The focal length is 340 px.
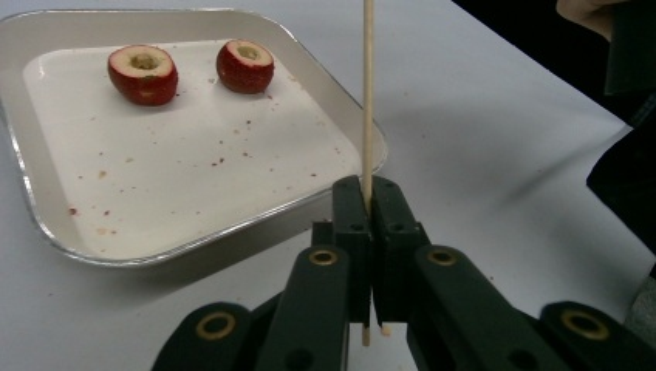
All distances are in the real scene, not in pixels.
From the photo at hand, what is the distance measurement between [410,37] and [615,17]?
21.0 centimetres

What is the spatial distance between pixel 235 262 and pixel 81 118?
0.10 meters

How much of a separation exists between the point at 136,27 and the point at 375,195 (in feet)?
0.59

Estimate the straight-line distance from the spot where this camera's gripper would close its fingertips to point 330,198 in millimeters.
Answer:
53

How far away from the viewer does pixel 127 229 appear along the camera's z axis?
12.5 centimetres

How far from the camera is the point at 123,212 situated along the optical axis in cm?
12.8

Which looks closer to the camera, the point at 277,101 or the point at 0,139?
the point at 0,139

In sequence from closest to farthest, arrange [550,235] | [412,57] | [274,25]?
[550,235], [274,25], [412,57]

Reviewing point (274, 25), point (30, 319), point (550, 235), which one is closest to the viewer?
point (30, 319)

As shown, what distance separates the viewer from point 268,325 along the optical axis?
0.207 ft

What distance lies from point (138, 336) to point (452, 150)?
0.656 feet

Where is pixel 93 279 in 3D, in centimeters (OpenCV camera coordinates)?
(-8.0, 3.2, 11.3)

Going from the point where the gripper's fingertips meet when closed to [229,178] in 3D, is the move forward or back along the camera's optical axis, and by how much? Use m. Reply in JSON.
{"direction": "forward", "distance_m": 0.039}

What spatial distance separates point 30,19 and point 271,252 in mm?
160

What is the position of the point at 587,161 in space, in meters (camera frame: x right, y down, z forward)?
(0.211, -0.020, 0.272)

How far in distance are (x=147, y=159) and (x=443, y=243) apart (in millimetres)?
145

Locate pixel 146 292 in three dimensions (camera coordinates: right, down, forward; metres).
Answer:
(-0.063, 0.037, 0.116)

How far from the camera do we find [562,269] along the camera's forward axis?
184 millimetres

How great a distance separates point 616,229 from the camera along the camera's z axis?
223 millimetres

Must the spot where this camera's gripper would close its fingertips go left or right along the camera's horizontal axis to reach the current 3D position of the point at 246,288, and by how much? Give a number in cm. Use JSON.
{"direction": "left", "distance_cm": 4.0}

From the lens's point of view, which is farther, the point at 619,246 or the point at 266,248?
the point at 619,246

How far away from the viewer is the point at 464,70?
12.43 inches

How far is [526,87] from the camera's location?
0.34 metres

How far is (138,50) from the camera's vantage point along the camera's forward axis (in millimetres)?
161

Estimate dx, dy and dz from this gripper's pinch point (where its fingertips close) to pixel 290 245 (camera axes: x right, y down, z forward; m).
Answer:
(-0.026, 0.018, 0.030)

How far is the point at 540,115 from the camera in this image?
0.30 m
